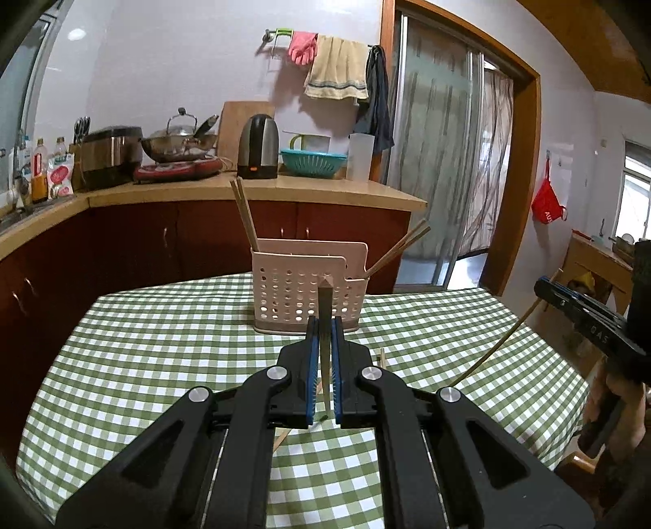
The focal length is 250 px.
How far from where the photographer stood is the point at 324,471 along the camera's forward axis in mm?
199

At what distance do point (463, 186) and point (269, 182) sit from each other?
145.5 cm

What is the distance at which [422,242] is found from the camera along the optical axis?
69.88 inches

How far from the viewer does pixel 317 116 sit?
3.575 ft

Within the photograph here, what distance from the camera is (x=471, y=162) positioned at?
1454mm

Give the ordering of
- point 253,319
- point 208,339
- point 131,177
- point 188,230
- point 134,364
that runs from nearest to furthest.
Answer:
point 134,364 < point 208,339 < point 253,319 < point 188,230 < point 131,177

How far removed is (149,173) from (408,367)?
0.904m

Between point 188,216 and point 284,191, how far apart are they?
0.291 meters

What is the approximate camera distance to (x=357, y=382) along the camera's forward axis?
2.92 inches

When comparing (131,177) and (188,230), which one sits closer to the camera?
(188,230)

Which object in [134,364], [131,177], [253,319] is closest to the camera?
[134,364]

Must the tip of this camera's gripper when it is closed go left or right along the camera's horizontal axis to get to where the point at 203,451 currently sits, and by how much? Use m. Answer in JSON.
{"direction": "left", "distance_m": 0.030}

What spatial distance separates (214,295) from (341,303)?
27.3cm

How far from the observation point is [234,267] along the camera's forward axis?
2.430 feet

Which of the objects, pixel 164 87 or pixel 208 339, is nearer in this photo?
pixel 208 339

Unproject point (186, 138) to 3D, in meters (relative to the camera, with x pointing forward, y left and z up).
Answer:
(0.670, 0.461, 0.414)

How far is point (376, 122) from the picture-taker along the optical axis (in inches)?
41.49

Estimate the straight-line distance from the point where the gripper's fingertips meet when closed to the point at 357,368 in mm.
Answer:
50

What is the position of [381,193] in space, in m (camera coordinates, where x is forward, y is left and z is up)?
(0.763, -0.178, 0.220)

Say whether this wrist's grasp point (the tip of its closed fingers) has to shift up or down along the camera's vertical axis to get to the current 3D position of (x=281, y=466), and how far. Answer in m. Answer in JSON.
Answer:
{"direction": "down", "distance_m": 0.182}

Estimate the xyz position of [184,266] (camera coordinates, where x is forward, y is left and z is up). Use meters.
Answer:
(0.702, 0.443, -0.011)

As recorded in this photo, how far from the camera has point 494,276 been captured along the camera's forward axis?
1.893m

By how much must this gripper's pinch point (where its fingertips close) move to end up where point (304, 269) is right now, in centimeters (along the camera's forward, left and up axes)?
(23.0, 2.9, 2.6)

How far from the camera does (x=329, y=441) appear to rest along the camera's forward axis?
23.6cm

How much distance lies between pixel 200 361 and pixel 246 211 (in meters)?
0.229

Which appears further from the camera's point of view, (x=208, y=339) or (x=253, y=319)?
(x=253, y=319)

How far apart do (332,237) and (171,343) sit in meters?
0.543
